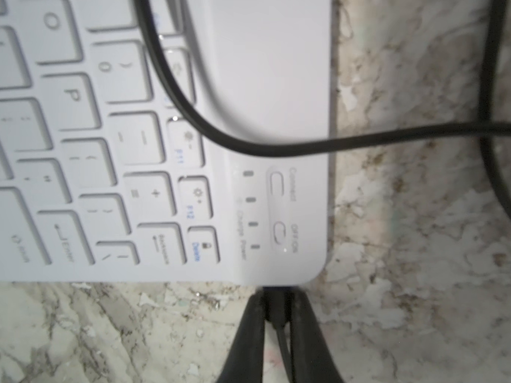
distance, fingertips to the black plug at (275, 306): 0.4 cm
